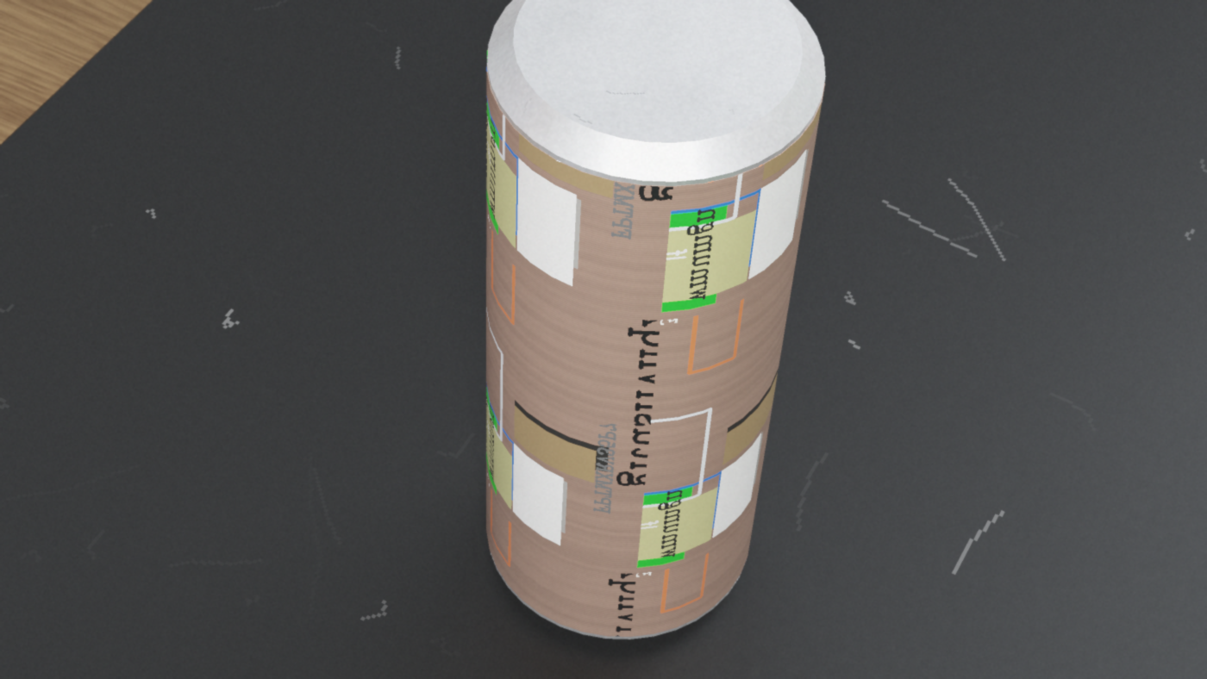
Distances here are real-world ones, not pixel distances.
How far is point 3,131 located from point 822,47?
127.9cm

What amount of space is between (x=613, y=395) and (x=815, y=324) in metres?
0.125

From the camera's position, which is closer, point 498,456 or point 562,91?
point 562,91

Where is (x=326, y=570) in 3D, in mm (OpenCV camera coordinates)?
(-55, 46, 428)

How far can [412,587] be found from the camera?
1.398 feet

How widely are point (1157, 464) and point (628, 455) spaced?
0.140 metres

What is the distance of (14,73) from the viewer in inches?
68.45

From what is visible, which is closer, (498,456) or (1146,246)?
(498,456)

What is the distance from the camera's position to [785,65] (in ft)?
1.087

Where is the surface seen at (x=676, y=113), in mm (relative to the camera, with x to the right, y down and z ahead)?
(11, -34, 323)

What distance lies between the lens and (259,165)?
19.67 inches

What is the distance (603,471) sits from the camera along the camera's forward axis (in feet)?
1.231

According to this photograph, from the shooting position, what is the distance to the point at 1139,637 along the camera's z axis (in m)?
0.426

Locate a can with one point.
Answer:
(638, 295)

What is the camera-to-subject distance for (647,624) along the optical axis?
0.412 meters

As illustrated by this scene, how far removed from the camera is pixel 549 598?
1.350ft

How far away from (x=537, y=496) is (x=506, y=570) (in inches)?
1.33

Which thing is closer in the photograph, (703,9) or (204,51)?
(703,9)
